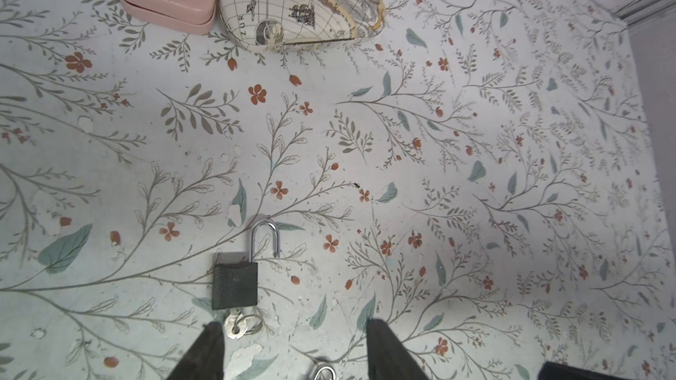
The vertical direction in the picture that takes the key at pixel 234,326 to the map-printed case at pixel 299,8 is up.
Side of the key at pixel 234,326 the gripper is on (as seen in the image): right
